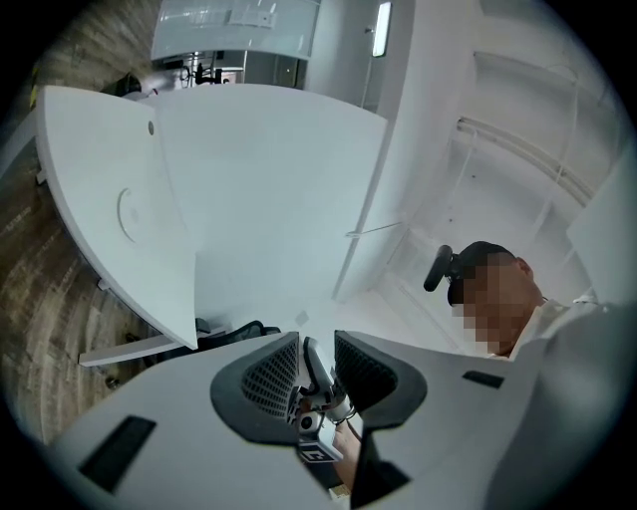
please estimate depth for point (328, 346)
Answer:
1.98 meters
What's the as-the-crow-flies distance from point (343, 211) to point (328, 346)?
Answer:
1.84 meters
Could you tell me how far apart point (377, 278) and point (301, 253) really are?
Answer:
1.83 meters
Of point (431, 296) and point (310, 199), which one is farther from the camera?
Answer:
point (431, 296)
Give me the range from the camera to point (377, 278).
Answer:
2.62 meters
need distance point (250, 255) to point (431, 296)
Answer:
2.48 meters
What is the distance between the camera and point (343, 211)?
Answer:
1.26 meters
